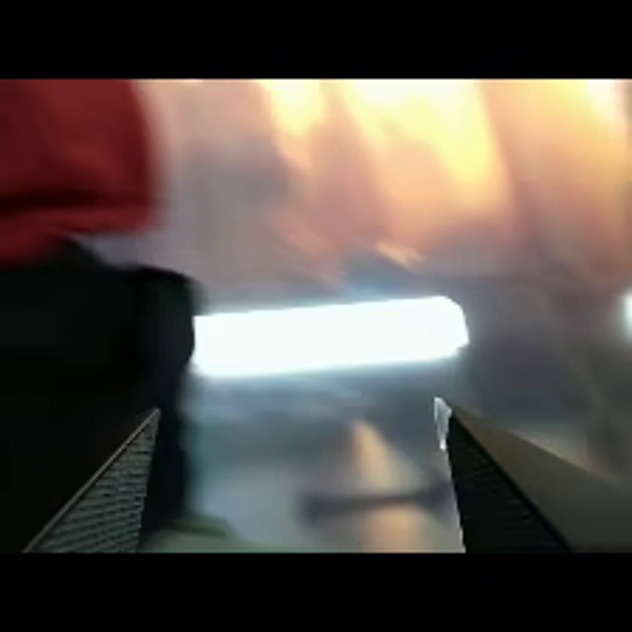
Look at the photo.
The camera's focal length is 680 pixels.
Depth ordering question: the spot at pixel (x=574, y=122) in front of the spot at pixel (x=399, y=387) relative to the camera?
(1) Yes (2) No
(2) No
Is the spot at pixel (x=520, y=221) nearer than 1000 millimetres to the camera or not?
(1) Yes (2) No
(1) Yes
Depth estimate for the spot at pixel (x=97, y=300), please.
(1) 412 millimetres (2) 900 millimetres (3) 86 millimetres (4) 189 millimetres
(1) 412 millimetres
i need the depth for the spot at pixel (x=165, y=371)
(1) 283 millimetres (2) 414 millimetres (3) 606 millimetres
(2) 414 millimetres
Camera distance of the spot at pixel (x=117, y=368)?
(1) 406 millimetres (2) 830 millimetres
(1) 406 millimetres
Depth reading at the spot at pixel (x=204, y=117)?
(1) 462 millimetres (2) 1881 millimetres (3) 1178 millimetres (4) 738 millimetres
(1) 462 millimetres
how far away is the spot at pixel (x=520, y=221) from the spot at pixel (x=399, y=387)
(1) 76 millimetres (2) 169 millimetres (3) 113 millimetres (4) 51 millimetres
(2) 169 millimetres
